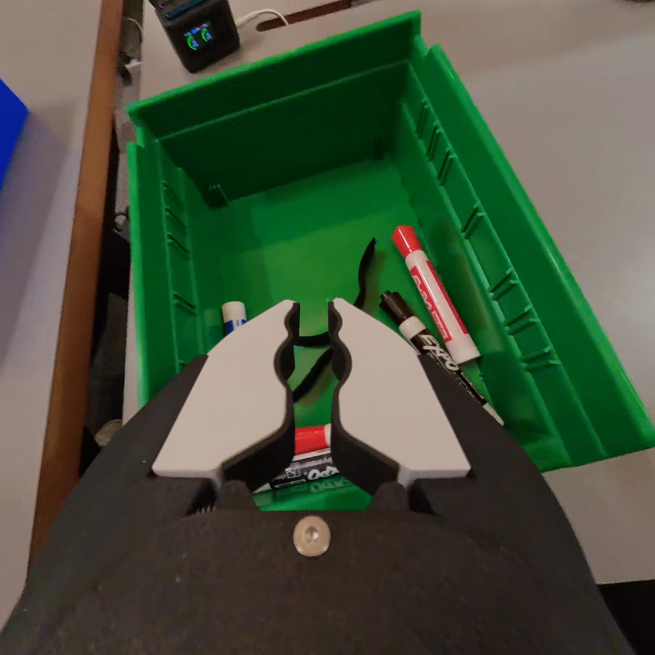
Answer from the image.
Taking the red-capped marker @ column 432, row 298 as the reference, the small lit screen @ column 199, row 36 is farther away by 4 in.
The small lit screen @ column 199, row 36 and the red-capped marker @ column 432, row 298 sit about 15 in from each other.
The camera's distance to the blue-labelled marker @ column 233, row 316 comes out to 10 in.
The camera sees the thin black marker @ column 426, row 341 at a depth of 9 in.
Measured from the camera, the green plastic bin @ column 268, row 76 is 9 in away.
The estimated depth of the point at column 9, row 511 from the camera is 8 in.
